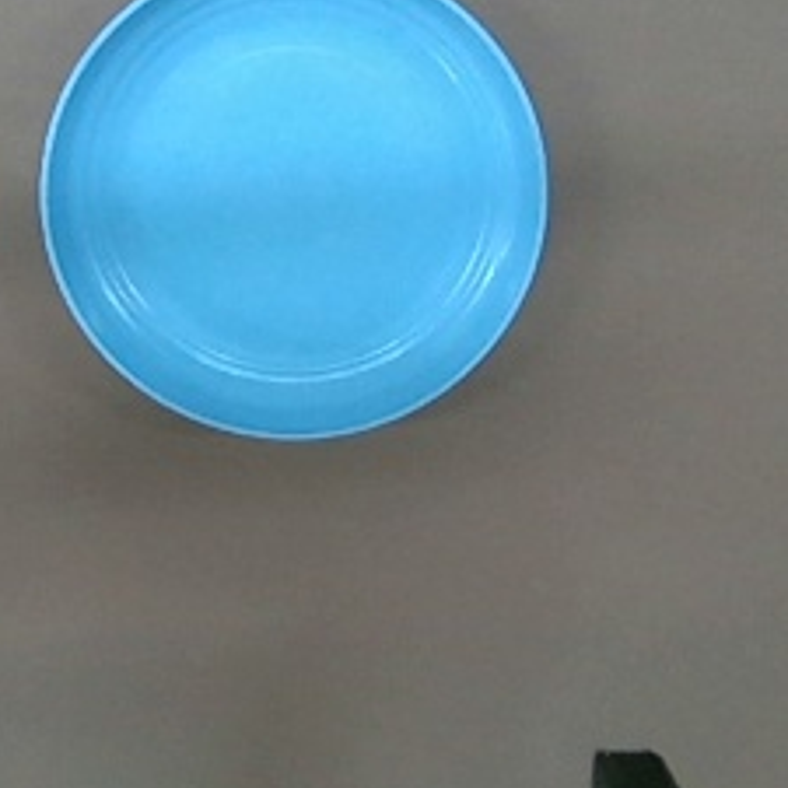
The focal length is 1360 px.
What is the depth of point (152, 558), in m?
0.596
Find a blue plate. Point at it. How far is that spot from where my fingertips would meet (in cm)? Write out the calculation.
Where the fingertips would meet: at (195, 780), depth ≈ 16.4 cm
Blue plate: at (299, 194), depth ≈ 54.7 cm
Forward = object depth - fingertip depth = 54.7 - 16.4 = 38.3 cm
Right of the fingertips ≈ 1.8 cm
Down from the fingertips ≈ -9.2 cm
Total distance = sqrt(forward^2 + right^2 + down^2) = sqrt(38.3^2 + 1.8^2 + (-9.2)^2) = 39.4 cm
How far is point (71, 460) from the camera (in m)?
0.583
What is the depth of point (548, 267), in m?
0.561
